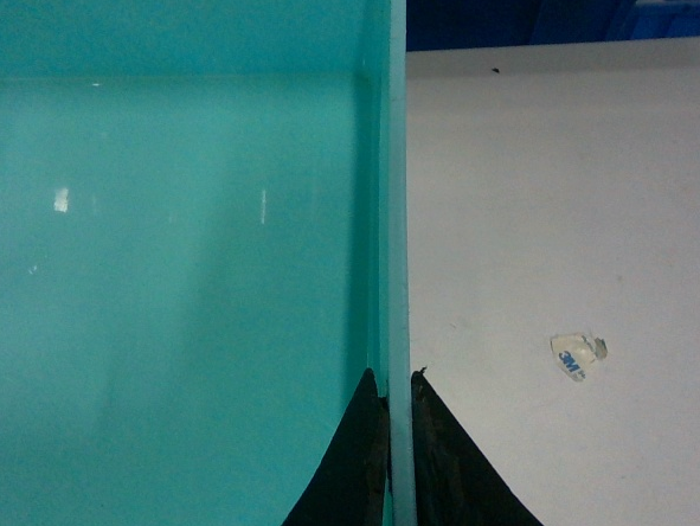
- How far into the scene is the small torn white tape scrap, counting from the camera?
- 26.3 centimetres
- At which pixel can you see a pale grey counter, and how far away, in centimeters?
- [553, 193], 31.7 centimetres
- So which is further, point [18, 142] or point [113, 451]?
- point [18, 142]
